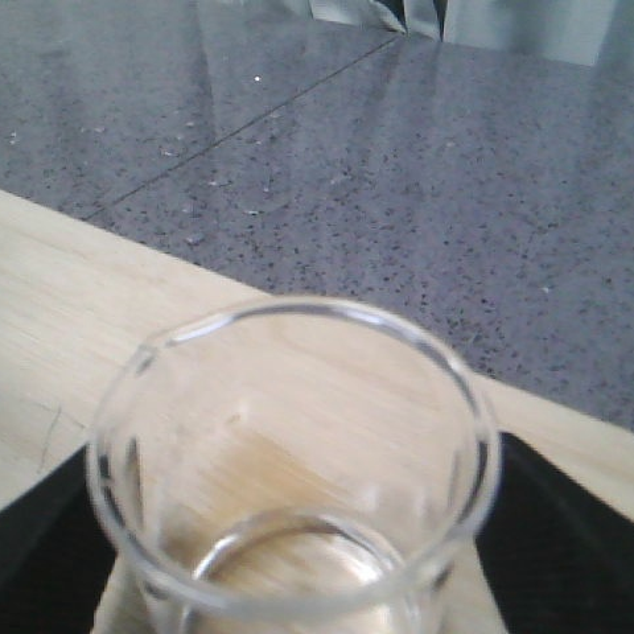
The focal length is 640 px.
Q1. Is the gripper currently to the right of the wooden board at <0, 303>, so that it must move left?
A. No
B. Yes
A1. B.

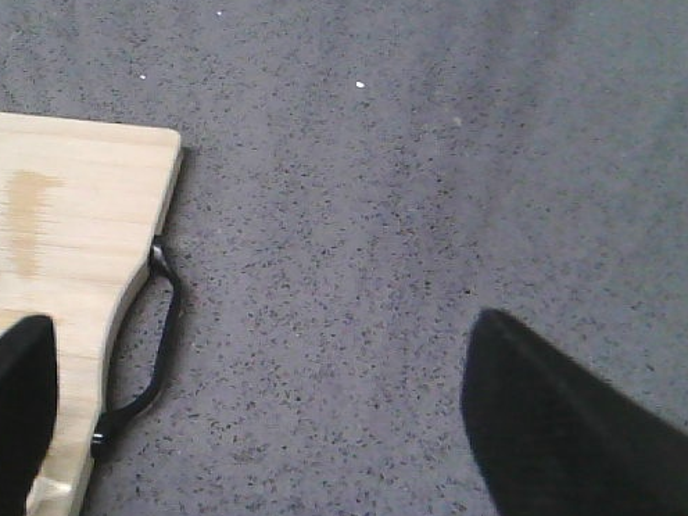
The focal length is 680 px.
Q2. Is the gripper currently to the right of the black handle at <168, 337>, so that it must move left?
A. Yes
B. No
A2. A.

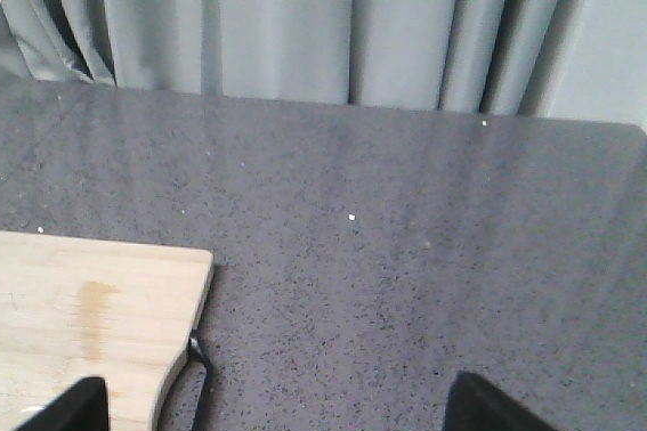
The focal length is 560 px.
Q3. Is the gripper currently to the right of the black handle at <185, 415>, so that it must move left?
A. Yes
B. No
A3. A.

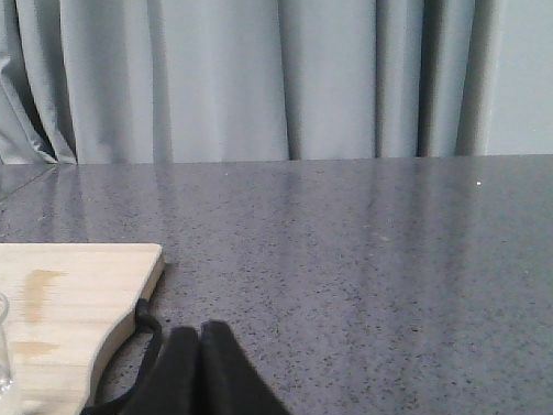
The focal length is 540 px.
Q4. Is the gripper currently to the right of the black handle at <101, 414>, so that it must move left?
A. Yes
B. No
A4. A.

